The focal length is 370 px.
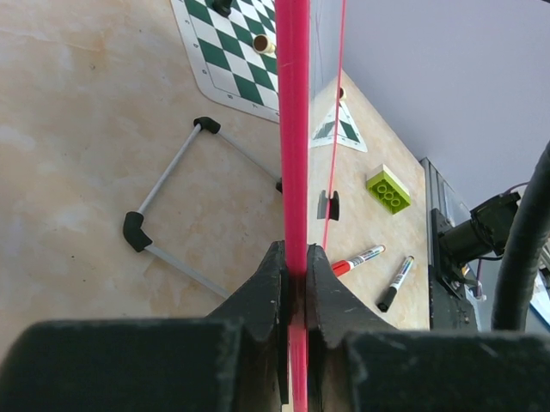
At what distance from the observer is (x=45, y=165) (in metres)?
0.222

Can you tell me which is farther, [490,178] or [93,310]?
[490,178]

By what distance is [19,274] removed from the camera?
0.185 metres

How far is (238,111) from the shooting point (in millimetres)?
396

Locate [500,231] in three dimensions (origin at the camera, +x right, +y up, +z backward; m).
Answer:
(0.331, -0.037, -0.523)

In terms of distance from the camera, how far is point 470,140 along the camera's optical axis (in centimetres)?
81.0

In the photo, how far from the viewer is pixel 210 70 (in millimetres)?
398

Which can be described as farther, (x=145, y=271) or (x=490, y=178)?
(x=490, y=178)

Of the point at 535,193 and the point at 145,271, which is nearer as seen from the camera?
the point at 535,193

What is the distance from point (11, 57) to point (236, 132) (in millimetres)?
184

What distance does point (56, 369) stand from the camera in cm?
3.3

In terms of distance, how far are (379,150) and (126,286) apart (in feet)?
1.749

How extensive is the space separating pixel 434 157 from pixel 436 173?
4.1 centimetres

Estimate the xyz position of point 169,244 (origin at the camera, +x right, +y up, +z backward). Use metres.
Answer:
(-0.070, -0.026, -0.253)

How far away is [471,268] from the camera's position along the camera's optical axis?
2.102 ft

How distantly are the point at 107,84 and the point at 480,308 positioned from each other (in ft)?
2.021

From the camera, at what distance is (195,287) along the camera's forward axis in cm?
25.0
